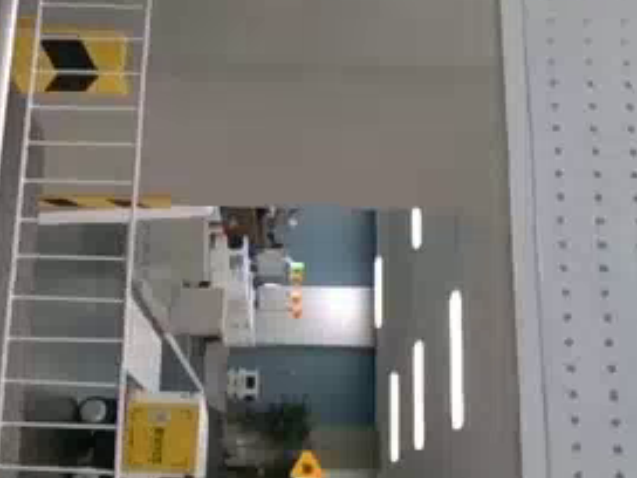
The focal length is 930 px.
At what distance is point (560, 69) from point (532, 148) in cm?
6.2

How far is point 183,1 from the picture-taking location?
1.79m

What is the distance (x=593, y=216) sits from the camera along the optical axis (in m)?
0.61

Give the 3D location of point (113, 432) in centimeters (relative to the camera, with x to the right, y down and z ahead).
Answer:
(-109.5, 103.3, 481.6)

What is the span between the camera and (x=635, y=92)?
2.097ft

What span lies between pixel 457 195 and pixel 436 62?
0.65m

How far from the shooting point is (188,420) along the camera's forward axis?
4772 mm

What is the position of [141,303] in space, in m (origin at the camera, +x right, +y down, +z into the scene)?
(-1.351, 0.492, 6.932)

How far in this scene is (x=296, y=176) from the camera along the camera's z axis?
2253 millimetres

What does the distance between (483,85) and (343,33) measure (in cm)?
29.0

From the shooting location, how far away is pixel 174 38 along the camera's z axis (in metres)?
1.77

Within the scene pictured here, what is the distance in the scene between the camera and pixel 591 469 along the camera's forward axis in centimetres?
56.2

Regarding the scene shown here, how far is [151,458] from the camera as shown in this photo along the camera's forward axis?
15.387ft

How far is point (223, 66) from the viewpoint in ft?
5.77

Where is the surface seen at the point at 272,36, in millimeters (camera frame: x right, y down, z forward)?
(-91, -386, 1776)
